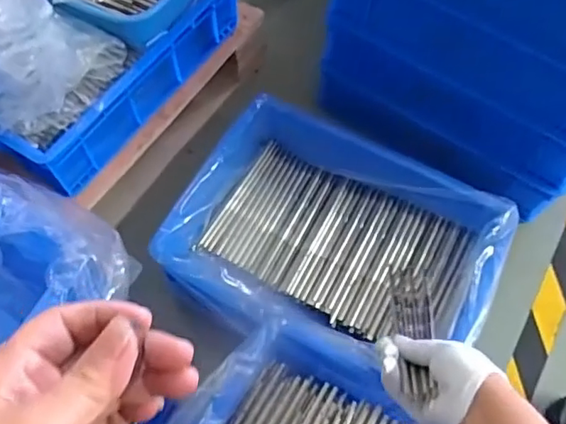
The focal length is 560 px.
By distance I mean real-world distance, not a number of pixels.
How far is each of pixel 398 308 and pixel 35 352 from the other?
44.2 centimetres

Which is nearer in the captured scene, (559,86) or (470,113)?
(559,86)

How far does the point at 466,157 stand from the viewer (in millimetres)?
815

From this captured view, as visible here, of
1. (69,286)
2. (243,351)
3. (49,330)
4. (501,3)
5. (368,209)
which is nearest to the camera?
(49,330)

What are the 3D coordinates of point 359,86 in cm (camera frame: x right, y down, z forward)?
(11.4, -18.9, 84.1)

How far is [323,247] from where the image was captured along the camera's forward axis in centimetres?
83.0

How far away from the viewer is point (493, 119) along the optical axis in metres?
0.75

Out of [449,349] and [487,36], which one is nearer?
[449,349]

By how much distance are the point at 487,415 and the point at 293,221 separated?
0.46 metres

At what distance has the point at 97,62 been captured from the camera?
2.334ft

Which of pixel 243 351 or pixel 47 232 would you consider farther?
pixel 243 351

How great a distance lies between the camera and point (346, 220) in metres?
0.85

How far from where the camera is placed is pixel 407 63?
2.552ft

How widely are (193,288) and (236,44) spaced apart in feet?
1.36

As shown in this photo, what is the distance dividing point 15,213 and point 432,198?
56.5cm

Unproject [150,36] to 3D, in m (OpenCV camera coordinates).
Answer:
(-0.176, -0.234, 0.730)

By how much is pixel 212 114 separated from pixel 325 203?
25.0 cm

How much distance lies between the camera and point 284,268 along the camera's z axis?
0.82 metres

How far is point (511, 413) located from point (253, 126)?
552 millimetres

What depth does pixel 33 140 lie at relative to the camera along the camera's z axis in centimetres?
68.6

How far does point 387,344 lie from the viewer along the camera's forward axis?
532mm

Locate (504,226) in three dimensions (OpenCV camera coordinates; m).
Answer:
(0.288, 0.019, 0.743)

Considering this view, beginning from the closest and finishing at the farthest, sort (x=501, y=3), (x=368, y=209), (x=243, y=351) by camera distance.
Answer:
(x=243, y=351) → (x=501, y=3) → (x=368, y=209)
